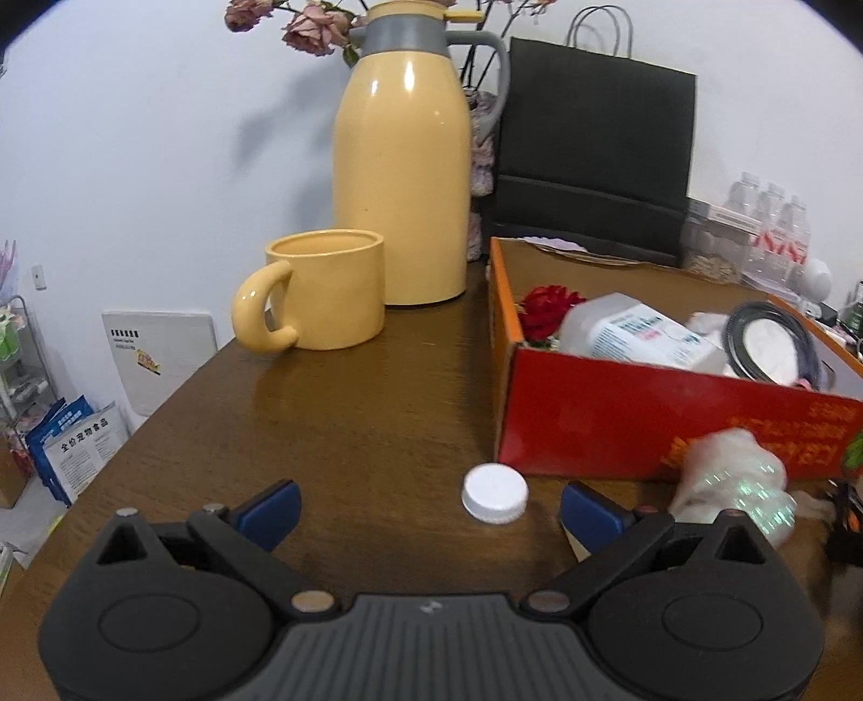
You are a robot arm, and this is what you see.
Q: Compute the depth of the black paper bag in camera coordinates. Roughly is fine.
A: 40 cm
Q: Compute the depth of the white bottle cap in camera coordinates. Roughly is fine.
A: 17 cm
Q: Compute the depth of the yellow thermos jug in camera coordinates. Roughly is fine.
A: 31 cm
